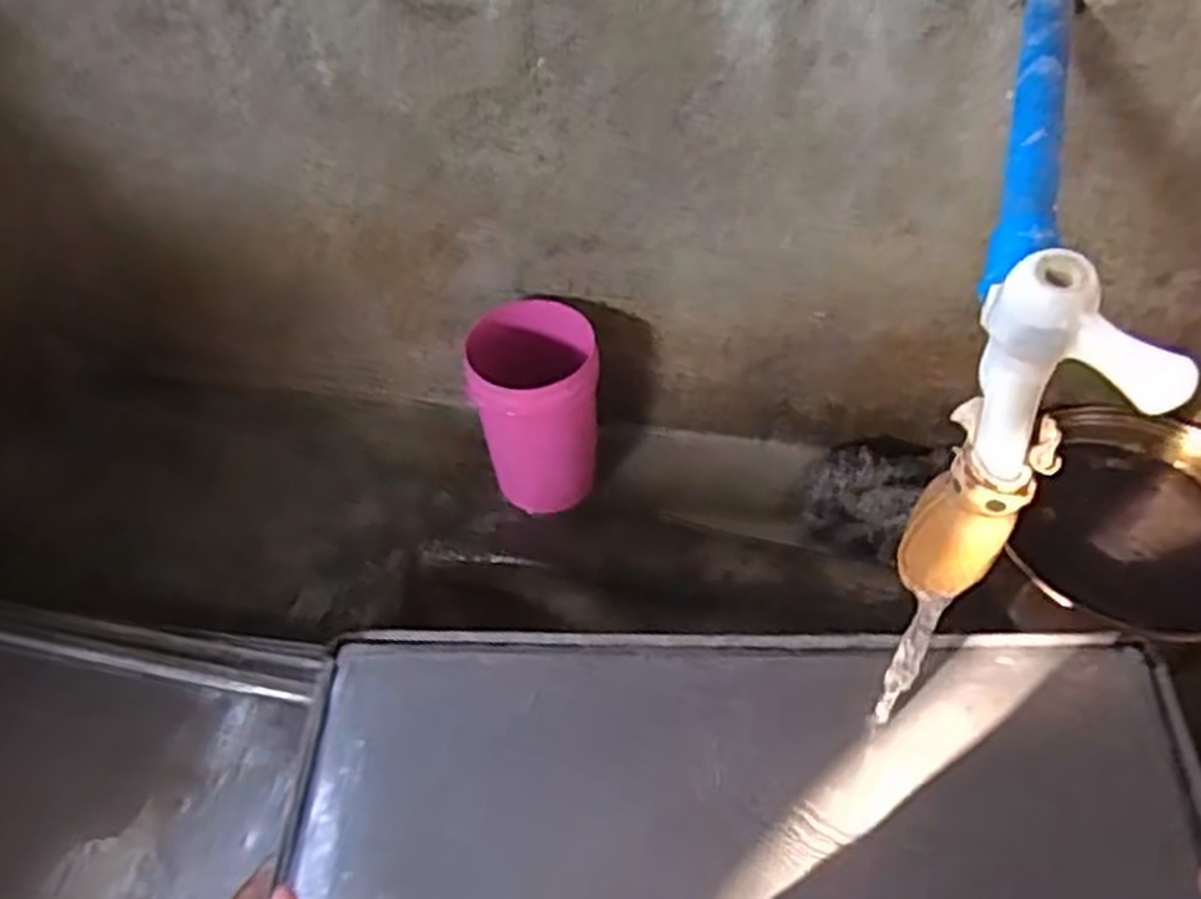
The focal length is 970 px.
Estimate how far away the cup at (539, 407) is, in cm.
68.5
